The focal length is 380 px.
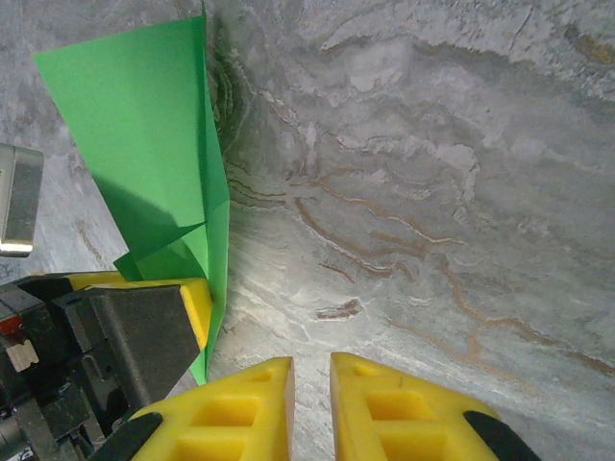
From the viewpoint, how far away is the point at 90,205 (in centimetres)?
34.0

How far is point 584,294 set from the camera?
95 mm

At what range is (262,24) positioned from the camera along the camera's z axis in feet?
0.540

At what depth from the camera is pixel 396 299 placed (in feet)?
0.436

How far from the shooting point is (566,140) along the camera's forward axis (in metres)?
0.095

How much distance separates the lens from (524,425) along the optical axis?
10.8cm

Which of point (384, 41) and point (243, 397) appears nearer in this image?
point (243, 397)

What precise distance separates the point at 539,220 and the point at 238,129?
0.444ft

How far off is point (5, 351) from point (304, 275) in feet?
0.355

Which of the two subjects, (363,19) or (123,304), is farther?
(123,304)

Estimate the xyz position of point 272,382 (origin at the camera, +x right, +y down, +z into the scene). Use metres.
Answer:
(-0.007, 0.031, 0.076)

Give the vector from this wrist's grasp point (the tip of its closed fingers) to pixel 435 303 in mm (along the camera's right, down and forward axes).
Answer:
(41, -12, 30)

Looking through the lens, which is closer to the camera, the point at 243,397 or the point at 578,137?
the point at 243,397

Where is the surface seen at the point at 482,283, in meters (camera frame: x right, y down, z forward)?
(0.052, 0.016, 0.112)

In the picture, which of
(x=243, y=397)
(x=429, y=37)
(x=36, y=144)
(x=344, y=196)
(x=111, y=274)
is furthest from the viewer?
(x=36, y=144)

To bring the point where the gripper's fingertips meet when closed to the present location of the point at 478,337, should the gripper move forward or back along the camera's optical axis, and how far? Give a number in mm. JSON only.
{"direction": "forward", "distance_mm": 21}

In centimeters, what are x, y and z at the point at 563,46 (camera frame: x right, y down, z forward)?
(6.4, -4.6, 9.3)

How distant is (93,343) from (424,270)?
0.427ft

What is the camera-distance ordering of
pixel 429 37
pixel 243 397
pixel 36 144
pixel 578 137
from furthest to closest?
pixel 36 144 > pixel 429 37 > pixel 578 137 > pixel 243 397

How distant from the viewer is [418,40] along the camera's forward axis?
0.118 meters

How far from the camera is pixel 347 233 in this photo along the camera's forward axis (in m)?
0.145

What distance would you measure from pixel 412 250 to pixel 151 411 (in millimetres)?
91

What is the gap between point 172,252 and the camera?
0.199m

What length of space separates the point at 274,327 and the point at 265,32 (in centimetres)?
13.5

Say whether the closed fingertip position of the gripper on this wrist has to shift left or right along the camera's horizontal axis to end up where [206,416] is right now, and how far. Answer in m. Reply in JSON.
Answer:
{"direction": "left", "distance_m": 0.021}

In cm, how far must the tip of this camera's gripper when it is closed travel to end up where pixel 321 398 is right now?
8.0

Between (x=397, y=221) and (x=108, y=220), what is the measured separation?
27.2 cm
